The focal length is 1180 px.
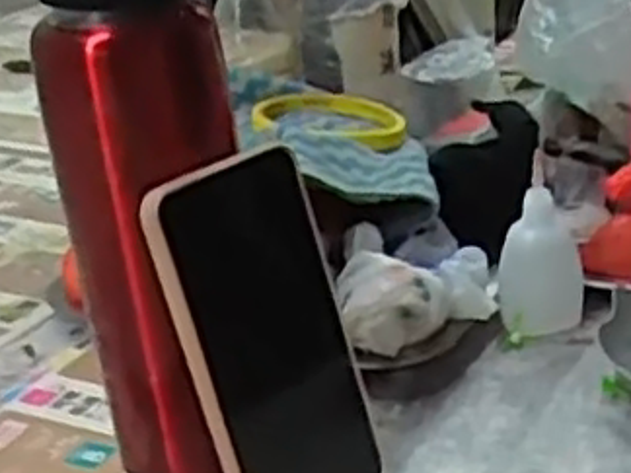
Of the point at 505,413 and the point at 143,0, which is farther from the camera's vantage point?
the point at 505,413

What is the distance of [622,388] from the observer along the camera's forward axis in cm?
56.1

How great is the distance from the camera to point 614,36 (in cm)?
69.3

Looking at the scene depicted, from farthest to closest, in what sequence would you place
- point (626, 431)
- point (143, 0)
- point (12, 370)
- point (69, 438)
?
point (12, 370) > point (69, 438) > point (626, 431) > point (143, 0)

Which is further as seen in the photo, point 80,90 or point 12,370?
point 12,370

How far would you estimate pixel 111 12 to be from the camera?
46.3 cm

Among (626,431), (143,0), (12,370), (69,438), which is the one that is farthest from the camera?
(12,370)

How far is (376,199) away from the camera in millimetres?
615

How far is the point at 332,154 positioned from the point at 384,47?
0.543ft

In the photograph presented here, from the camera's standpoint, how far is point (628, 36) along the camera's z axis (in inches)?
27.26

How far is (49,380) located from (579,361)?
28.5 cm

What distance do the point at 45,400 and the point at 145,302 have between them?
0.158 m

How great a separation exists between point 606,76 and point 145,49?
346 millimetres

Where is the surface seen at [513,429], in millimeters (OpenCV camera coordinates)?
(94, 92, 554)

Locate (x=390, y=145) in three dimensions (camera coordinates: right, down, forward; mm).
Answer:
(44, -54, 692)

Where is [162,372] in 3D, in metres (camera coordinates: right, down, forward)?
(-0.066, 0.059, 0.514)

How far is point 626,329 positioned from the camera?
59.2 centimetres

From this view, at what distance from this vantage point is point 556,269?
2.079 feet

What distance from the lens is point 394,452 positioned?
1.779 ft

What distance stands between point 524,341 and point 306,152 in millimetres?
154

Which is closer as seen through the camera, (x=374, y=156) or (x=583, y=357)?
(x=583, y=357)

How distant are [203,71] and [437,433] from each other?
0.202 meters

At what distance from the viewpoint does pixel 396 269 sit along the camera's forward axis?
585 mm
